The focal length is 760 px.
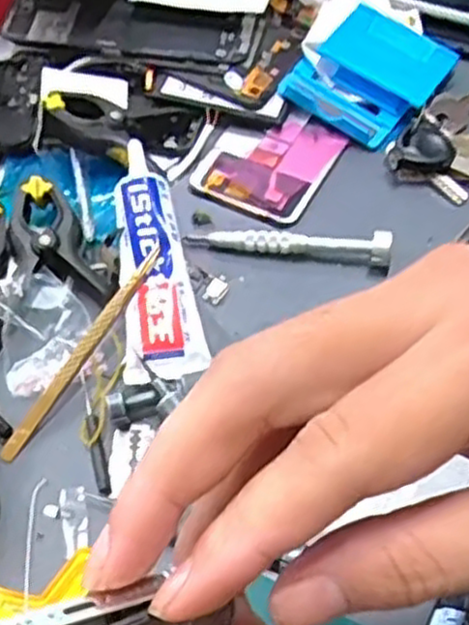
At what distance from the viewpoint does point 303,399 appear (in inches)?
6.55

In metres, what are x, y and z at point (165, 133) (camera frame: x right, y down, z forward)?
(-0.041, -0.104, 0.489)

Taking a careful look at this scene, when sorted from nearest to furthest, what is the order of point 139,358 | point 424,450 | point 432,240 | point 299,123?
point 424,450 < point 139,358 < point 432,240 < point 299,123

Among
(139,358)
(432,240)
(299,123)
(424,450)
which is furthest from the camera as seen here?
(299,123)

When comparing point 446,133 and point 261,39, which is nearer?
point 446,133

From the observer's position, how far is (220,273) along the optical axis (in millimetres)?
430

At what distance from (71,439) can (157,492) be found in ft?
0.729

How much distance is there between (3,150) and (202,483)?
37.2 cm

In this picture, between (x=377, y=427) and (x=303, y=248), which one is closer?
(x=377, y=427)

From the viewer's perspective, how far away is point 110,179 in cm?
46.9

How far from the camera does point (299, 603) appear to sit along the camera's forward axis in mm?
167

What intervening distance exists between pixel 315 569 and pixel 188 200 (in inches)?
12.57

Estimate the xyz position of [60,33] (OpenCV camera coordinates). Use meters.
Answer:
(-0.111, -0.173, 0.536)

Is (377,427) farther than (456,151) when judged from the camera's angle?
No

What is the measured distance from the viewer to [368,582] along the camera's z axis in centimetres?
16.6

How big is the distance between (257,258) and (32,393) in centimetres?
14.1

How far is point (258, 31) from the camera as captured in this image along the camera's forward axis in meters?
0.516

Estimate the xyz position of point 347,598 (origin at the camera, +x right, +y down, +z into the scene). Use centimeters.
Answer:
(2.6, 6.6, 16.8)

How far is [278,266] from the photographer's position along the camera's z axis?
1.410ft

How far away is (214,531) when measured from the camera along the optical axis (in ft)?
0.533

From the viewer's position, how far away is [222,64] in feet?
1.633

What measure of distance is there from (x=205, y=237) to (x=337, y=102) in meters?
0.122

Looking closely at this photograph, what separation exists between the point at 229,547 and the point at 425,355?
0.059m
